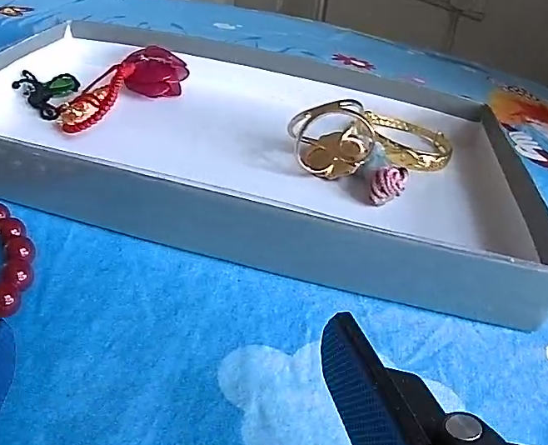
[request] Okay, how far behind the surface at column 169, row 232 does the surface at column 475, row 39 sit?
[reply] 61.2 cm.
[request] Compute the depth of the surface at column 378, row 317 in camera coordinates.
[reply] 18.8 cm.
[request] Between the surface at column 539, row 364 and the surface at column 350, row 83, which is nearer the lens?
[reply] The surface at column 539, row 364.
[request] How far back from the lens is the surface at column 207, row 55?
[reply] 32.3 cm.
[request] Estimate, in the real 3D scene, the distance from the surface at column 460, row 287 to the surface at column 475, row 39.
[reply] 75.9 cm.
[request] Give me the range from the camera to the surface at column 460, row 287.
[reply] 18.4 cm.
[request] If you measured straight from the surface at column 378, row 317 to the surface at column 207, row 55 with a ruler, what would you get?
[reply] 21.4 cm.
